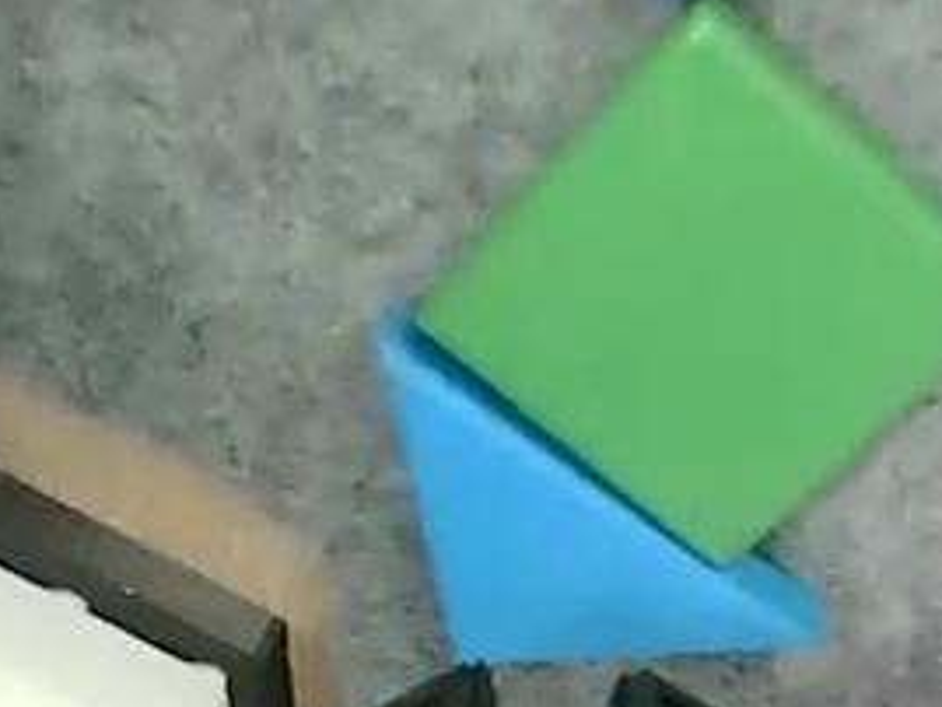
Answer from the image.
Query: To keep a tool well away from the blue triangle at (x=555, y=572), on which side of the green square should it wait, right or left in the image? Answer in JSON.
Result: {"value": "right"}
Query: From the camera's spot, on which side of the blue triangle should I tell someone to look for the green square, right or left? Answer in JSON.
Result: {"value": "right"}
